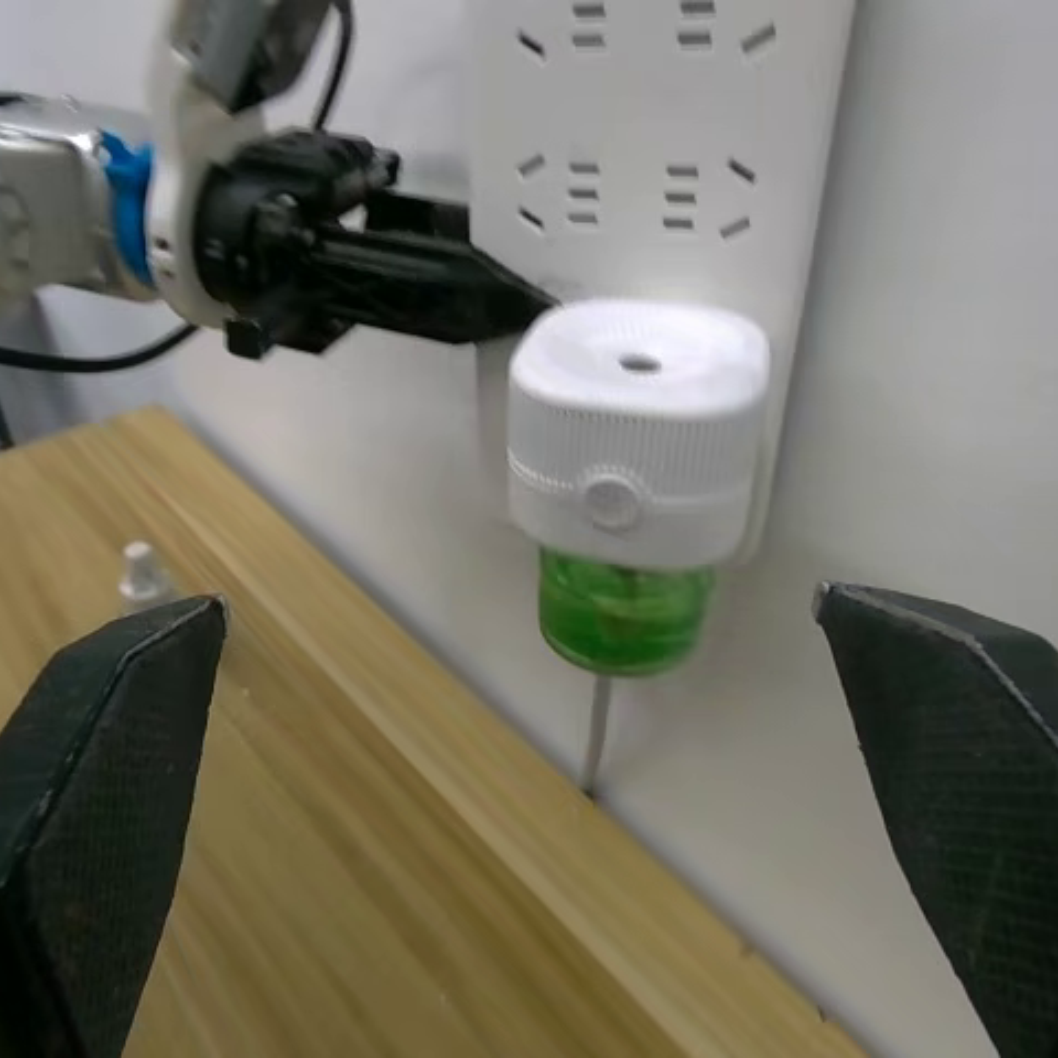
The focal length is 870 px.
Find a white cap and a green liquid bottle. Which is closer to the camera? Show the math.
White cap: pixel (635, 395), depth: about 17.5 cm
Green liquid bottle: pixel (611, 618), depth: about 21.1 cm
Depths: 17.5 < 21.1
Closer to the camera: white cap
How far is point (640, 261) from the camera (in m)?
0.22
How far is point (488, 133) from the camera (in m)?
0.22
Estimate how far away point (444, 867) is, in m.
0.38
